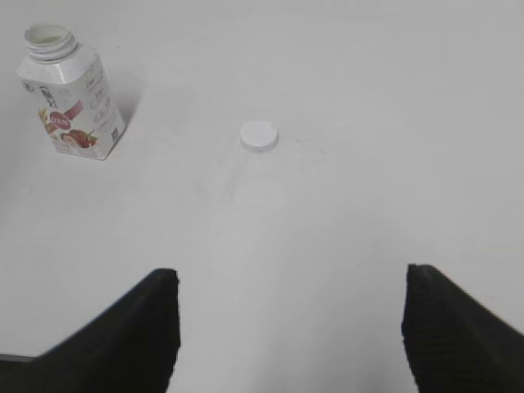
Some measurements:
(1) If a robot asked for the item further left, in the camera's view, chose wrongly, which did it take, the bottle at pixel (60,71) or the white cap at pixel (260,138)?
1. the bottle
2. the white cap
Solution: 2
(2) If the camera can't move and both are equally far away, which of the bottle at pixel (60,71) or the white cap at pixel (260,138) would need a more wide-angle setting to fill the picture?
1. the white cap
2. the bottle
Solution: 2
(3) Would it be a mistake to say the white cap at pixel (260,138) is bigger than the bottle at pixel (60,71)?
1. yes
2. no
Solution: 1
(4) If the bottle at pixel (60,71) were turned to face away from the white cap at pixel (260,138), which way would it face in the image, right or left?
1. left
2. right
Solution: 1
